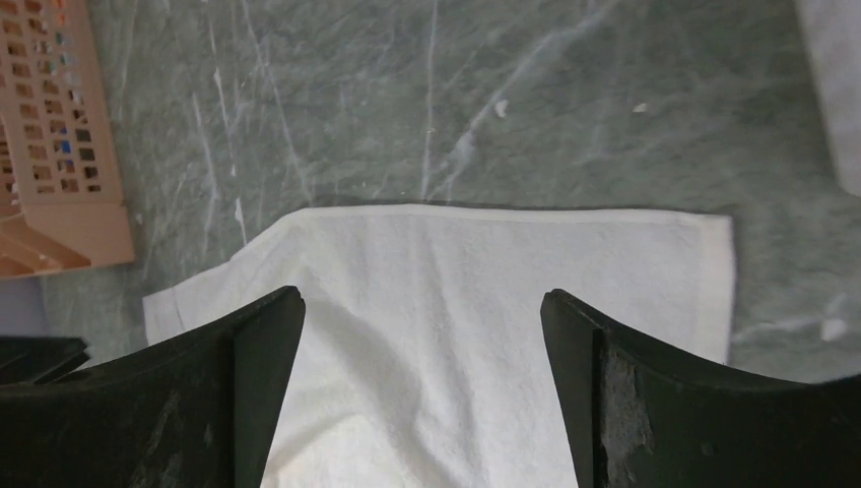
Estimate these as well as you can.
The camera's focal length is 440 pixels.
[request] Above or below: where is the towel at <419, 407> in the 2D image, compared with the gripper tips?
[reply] Below.
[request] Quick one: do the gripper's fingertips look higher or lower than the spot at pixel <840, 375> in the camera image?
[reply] Higher.
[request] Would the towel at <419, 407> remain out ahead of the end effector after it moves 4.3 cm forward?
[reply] Nope.
